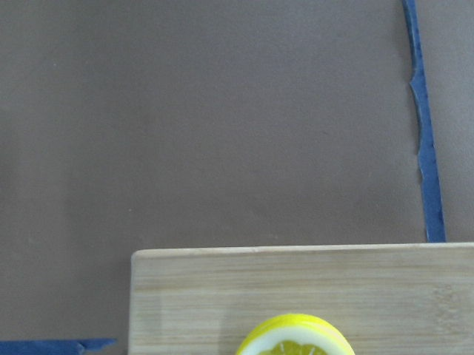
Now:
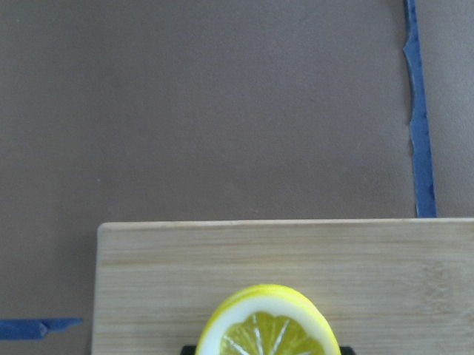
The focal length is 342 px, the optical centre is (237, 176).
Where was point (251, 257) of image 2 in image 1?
[273, 281]
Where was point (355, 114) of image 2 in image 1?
[366, 145]
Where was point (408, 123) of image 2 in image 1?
[416, 153]
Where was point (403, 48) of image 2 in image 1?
[409, 82]
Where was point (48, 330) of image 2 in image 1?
[85, 349]
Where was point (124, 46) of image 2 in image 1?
[151, 86]
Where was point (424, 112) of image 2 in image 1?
[431, 142]
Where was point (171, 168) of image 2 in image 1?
[196, 198]
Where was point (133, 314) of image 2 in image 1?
[165, 336]
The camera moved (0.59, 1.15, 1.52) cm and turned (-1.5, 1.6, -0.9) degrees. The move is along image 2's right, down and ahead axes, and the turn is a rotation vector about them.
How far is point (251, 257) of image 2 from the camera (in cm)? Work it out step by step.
Match in image 1: (273, 281)
Lens distortion: small
Without the rotation = (273, 281) rotated by (1.5, -1.6, 0.9) degrees = (262, 272)
Parallax in y = 272 − 257 = 15 px
Pixels from centre = 272 − 176 = 96 px
Depth = (focal length × move down − pixels from centre × move ahead) ÷ parallax = (342 × 1.15 − 96 × 1.52) ÷ 15 = (393.3 − 145.92) ÷ 15 = 247.38 ÷ 15 = 16.5 cm
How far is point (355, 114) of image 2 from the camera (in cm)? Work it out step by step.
Match in image 1: (366, 145)
Lens distortion: small
Without the rotation = (366, 145) rotated by (1.5, -1.6, 0.9) degrees = (356, 138)
Parallax in y = 138 − 114 = 24 px
Pixels from centre = 138 − 176 = -38 px
Depth = (focal length × move down − pixels from centre × move ahead) ÷ parallax = (342 × 1.15 − (-38) × 1.52) ÷ 24 = (393.3 − (-57.76)) ÷ 24 = 451.06 ÷ 24 = 18.8 cm
